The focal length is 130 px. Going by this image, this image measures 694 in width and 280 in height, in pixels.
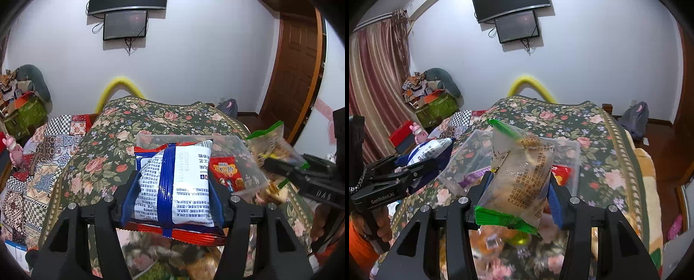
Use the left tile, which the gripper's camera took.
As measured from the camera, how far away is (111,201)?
0.226 feet

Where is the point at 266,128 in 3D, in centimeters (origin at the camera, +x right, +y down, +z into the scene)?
(150.7, -18.2, 175.3)

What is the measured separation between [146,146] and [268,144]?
22.7 cm

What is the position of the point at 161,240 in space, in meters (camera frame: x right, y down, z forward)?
(-0.020, 0.172, 0.177)

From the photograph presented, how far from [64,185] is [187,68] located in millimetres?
1415

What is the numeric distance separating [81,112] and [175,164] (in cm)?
153.6

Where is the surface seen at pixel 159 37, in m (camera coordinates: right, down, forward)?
(-0.125, -0.969, 0.990)

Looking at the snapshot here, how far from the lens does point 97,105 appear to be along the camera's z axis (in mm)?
1222

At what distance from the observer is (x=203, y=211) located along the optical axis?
7.9cm

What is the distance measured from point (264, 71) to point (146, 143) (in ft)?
7.114

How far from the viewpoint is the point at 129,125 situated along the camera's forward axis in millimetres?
421

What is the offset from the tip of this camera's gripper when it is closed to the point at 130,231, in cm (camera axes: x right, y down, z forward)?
(-7.5, 12.7, 5.2)

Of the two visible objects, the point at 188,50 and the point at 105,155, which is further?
the point at 188,50

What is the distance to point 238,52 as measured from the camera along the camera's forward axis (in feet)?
4.061

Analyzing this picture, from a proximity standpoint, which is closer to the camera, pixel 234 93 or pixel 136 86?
pixel 136 86

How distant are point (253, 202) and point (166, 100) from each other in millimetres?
1370

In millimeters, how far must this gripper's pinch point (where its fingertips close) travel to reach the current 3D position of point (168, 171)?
34

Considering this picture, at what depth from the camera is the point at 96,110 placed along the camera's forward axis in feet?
4.121

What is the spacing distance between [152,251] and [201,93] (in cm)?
159.0

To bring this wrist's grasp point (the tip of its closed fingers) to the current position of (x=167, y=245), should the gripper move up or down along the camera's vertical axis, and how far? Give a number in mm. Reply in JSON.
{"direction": "down", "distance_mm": 144}

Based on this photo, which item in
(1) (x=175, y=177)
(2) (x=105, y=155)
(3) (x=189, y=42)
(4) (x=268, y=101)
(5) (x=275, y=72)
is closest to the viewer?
(1) (x=175, y=177)

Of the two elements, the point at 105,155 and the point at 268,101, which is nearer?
the point at 105,155

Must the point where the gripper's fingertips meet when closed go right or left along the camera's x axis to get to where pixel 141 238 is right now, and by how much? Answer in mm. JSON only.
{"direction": "left", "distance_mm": 55}

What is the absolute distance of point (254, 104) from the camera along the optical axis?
6.090 ft

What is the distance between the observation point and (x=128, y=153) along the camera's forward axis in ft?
1.091

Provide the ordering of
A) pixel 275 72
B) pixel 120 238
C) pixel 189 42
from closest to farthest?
pixel 120 238 → pixel 189 42 → pixel 275 72

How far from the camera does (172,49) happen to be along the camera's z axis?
1100mm
